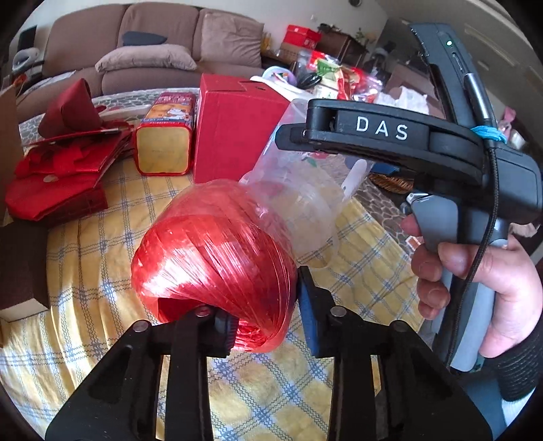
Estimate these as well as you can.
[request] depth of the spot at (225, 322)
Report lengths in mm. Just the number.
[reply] 77
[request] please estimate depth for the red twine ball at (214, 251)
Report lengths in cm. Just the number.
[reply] 8.5
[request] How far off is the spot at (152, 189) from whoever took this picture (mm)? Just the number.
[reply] 209
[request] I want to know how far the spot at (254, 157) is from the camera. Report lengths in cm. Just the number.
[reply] 21.7
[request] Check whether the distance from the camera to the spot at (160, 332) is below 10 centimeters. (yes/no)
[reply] yes
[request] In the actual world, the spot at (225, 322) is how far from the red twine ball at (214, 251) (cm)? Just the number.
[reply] 3.0
